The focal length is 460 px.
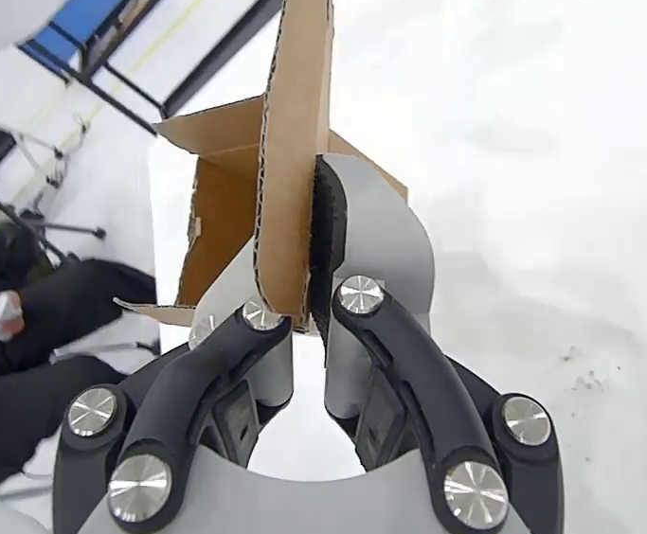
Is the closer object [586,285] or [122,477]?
[122,477]

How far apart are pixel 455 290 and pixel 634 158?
0.127 meters

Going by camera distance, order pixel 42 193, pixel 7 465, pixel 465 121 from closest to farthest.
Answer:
pixel 465 121 → pixel 7 465 → pixel 42 193

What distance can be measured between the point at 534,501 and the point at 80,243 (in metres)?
2.738

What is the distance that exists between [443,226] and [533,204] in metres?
0.060

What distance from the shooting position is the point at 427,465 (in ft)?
0.220

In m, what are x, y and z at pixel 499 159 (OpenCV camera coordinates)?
(0.116, -0.069, 0.293)

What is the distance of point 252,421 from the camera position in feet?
0.304

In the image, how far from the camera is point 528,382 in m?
0.237

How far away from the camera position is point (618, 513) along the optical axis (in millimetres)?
196

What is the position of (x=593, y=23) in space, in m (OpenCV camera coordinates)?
(0.188, -0.167, 0.281)

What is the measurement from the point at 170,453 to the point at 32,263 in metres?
1.920

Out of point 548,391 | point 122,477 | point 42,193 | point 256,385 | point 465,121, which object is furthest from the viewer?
point 42,193

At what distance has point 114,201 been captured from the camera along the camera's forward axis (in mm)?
2472

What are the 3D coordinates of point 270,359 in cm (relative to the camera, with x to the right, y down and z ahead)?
(-1.0, 1.7, 8.6)

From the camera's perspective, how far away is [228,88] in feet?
1.950

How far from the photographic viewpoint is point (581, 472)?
210mm

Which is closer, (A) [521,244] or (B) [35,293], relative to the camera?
(A) [521,244]

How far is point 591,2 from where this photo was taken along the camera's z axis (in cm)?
28.8

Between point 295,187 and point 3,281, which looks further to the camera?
point 3,281

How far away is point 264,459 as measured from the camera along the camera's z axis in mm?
322

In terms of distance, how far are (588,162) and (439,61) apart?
0.554ft

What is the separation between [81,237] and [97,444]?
2746mm
